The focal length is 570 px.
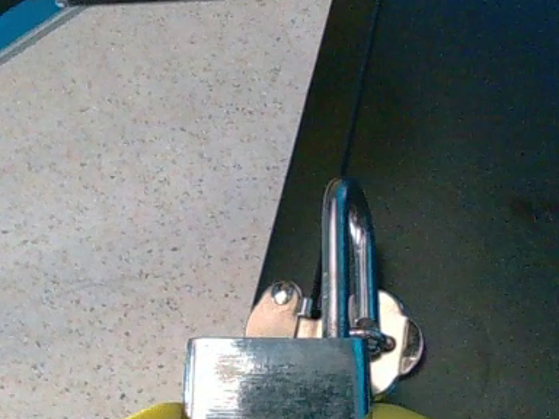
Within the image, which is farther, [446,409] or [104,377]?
[104,377]

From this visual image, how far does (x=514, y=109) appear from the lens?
0.137 meters

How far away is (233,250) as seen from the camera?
0.359 metres

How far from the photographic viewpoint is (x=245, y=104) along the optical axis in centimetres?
41.8

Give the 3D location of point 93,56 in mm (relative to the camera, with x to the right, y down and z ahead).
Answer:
(-166, -138, 512)

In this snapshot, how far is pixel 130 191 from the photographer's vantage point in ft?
1.362

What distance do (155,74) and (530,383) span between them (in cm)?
41.8

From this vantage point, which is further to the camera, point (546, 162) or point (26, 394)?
point (26, 394)

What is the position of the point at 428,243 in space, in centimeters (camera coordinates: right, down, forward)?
(3.3, 0.8, 12.7)

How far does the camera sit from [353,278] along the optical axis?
10.8cm

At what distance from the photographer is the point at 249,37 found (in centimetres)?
45.2

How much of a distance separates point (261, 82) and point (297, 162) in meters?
0.286

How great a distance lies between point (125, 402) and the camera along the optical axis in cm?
33.2

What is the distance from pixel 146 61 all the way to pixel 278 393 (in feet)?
1.442

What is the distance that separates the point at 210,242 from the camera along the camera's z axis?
36.7 centimetres

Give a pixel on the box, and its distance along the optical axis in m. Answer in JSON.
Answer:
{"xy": [504, 166], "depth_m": 0.130}

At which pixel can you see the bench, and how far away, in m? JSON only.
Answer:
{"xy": [67, 237], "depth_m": 0.413}

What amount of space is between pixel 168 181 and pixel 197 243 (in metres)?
0.061

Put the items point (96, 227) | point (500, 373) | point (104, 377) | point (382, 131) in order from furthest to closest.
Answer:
1. point (96, 227)
2. point (104, 377)
3. point (382, 131)
4. point (500, 373)
